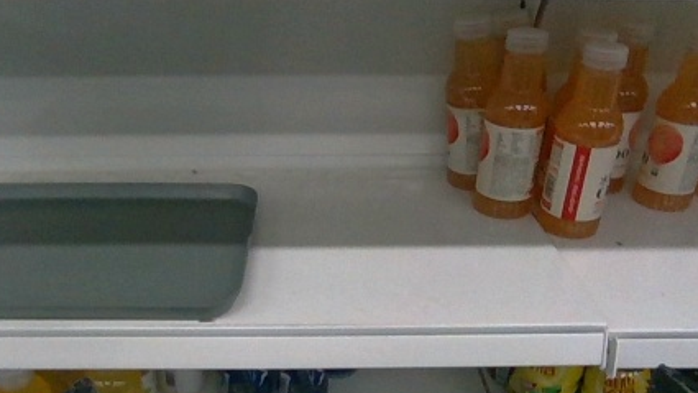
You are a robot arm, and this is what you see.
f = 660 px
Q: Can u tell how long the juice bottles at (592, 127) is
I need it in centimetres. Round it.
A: About 20 cm.
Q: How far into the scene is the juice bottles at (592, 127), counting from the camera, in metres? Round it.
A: 0.64 m from the camera.
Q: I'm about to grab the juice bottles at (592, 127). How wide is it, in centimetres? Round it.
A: The juice bottles at (592, 127): about 6 cm.
